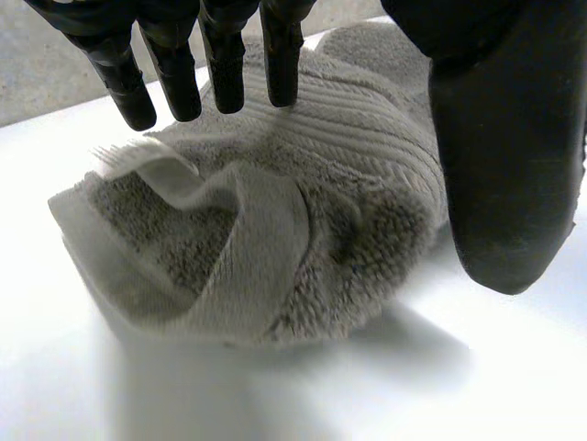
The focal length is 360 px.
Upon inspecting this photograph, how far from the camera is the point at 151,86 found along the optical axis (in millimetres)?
607

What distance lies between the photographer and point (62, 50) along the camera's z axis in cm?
54.7

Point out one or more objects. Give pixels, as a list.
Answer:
- flat woven border band (267, 249)

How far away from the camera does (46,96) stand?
0.555 meters

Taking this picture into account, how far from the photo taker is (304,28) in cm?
78.9

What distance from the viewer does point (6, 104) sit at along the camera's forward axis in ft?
1.740

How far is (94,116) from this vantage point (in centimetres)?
50.8
